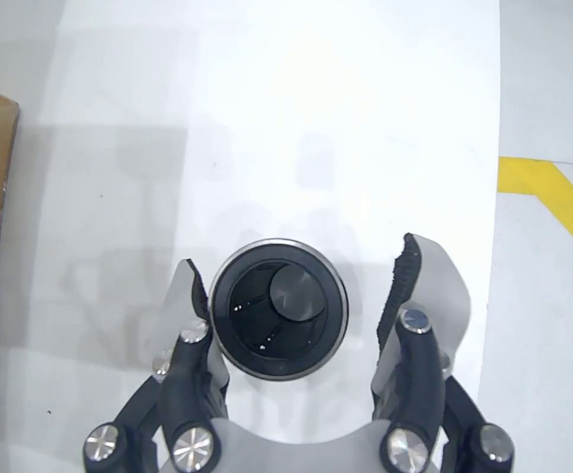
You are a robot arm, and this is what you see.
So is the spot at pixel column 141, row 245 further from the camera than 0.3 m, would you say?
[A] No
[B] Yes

[A] No

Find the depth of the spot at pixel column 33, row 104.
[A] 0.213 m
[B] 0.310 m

[A] 0.213 m

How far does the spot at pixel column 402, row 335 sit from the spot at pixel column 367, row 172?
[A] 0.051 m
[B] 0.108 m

[B] 0.108 m

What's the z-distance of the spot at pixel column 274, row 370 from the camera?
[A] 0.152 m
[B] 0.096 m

[B] 0.096 m

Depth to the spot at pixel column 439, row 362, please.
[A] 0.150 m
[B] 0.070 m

[B] 0.070 m

